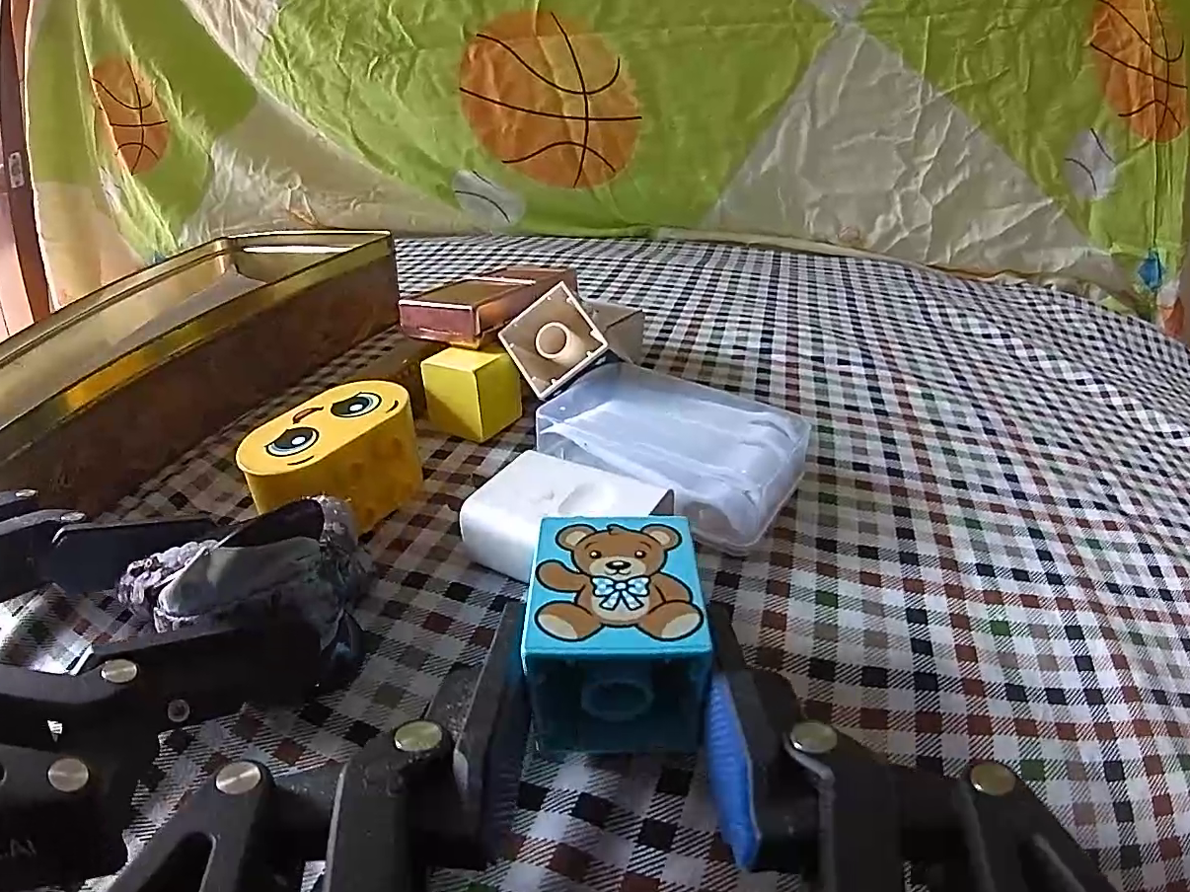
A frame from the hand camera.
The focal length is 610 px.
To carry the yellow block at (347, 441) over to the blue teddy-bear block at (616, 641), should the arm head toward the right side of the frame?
Yes.
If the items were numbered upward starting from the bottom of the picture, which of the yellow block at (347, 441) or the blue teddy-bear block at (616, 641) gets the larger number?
The yellow block.
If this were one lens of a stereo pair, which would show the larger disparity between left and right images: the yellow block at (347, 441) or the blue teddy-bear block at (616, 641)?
The blue teddy-bear block.
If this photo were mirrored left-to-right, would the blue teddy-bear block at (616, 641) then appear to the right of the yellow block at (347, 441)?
No.
